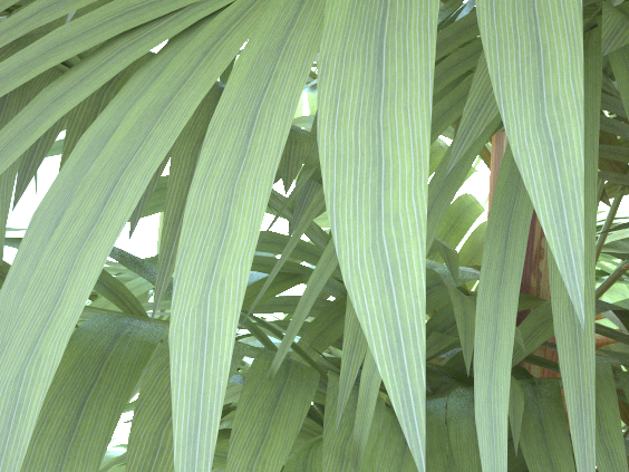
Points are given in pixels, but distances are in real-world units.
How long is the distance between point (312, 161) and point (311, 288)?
46 millimetres

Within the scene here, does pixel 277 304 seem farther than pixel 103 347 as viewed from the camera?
Yes

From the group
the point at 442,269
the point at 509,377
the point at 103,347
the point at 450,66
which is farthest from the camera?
the point at 442,269

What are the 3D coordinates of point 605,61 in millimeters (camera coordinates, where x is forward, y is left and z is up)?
(281, -83, 50)

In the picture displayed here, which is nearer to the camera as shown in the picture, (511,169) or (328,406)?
(511,169)

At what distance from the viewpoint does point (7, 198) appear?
24 cm

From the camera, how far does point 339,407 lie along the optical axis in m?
0.22

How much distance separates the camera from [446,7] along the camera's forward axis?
273mm

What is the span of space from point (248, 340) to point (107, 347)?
267mm

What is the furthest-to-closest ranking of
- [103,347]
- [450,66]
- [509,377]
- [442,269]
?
[442,269] → [450,66] → [103,347] → [509,377]

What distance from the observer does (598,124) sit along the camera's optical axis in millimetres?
196

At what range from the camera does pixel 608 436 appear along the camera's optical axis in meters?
0.27

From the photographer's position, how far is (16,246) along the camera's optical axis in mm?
252

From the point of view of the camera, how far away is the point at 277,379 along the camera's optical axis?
0.24 m

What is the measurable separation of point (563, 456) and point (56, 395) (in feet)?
0.46

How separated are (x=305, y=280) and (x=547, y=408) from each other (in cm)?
10

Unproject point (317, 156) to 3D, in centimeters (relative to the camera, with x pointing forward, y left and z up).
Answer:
(26, 0, 2)

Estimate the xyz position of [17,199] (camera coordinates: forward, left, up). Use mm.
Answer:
(223, 65, 8)

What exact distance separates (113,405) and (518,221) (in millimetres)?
91

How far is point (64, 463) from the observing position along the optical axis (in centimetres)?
19

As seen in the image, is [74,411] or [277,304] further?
[277,304]

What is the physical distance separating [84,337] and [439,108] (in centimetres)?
10

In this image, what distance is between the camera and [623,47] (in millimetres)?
208
